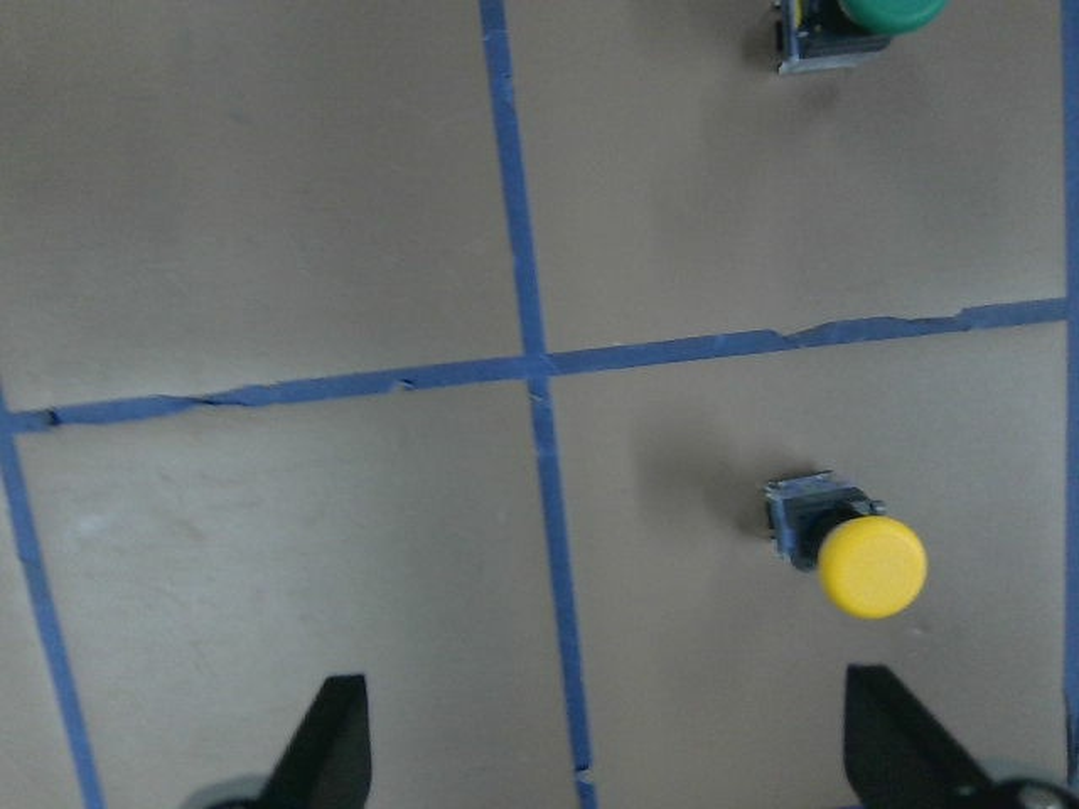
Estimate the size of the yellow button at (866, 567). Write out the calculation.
True size ≈ 3.8 cm
Endpoints: (818, 567), (926, 567)
Size in pixels = 926 - 818 = 108 px
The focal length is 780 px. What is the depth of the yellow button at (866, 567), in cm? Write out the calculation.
Depth = focal length · true size / size in pixels = 780 · 3.8 / 108 = 27.4 cm
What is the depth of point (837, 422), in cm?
34.8
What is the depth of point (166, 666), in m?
0.366
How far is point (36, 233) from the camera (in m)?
0.328
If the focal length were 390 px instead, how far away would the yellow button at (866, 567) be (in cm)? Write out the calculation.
Depth = focal length · true size / size in pixels = 390 · 3.8 / 108 = 13.7 cm
